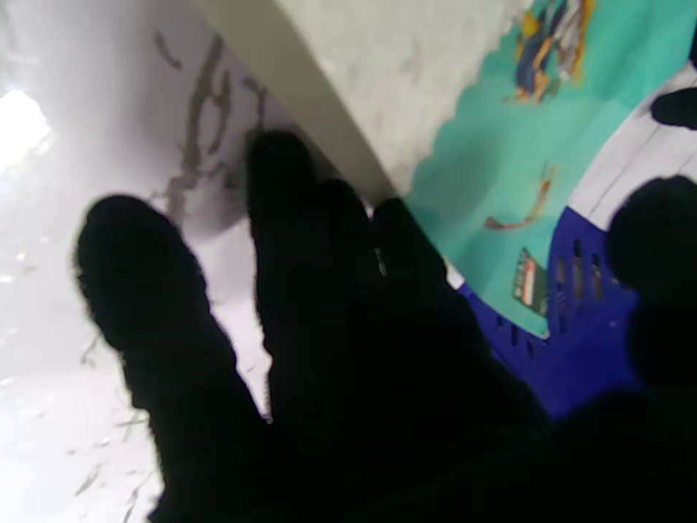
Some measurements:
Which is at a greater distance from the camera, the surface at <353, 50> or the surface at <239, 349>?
surface at <239, 349>
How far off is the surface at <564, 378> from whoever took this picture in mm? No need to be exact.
183
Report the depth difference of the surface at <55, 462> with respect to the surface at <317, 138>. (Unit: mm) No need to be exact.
31
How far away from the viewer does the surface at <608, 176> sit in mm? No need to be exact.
233
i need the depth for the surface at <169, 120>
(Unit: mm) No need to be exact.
95
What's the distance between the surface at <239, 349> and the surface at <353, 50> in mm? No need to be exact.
107
